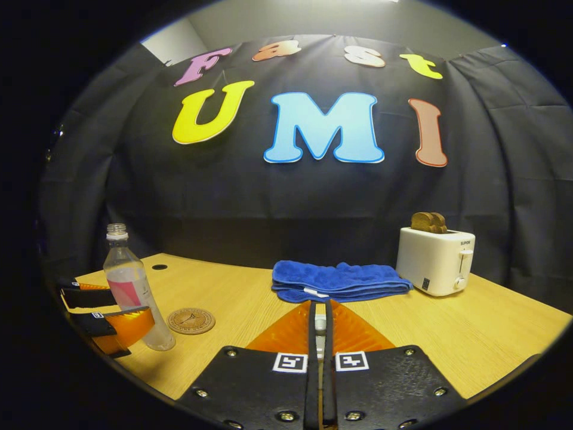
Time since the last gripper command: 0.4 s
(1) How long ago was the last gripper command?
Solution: The last gripper command was 0.4 s ago.
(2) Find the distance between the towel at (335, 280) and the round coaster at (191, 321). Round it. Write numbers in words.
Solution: thirty-three centimetres
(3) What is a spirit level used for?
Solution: A spirit level is used to check whether a surface is perfectly horizontal or vertical.
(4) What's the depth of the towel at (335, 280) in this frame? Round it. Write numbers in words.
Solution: forty-two centimetres
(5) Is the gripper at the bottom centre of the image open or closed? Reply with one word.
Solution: Closed
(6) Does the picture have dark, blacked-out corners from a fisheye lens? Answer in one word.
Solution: Yes
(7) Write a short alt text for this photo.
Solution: A fisheye view over a gripper shows a wooden table with household items in front of a black curtain decorated with colourful letters.
